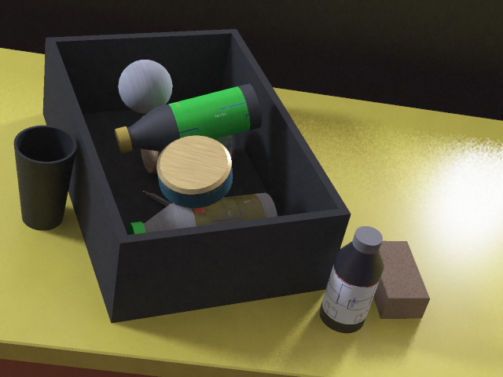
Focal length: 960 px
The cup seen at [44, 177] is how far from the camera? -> ~1.059 meters
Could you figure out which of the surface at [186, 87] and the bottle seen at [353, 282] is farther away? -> the surface at [186, 87]
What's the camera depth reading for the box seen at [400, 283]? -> ~1.104 meters
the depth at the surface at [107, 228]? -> ~1.002 meters
